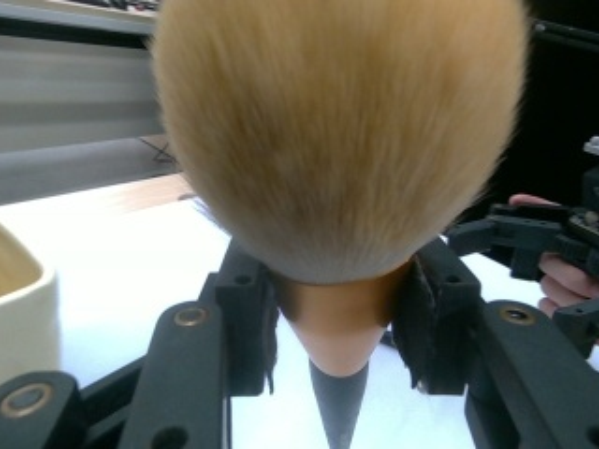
[request] Need to know if the surface at (427, 279) is further from the camera than the surface at (382, 131). Reply YES or NO.
[reply] YES
[request] Report the depth value at the surface at (77, 96). Give it in cm. Answer in a sentence.
[reply] From where the picture was taken, the surface at (77, 96) is about 147.0 centimetres away.
[request] What's the camera's distance to the surface at (236, 191) (cm)? Answer in a sentence.
[reply] The surface at (236, 191) lies at roughly 6.1 centimetres from the camera.
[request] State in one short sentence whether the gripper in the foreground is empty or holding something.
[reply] The gripper is holding something between its jaws.
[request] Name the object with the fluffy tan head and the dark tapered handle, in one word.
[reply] Brush
[request] How far off is the brush at (336, 152) from whoever took this picture (cm)? Answer in a sentence.
[reply] The z-distance from the camera to the brush at (336, 152) is 5.5 centimetres.
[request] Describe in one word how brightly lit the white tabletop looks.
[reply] Bright
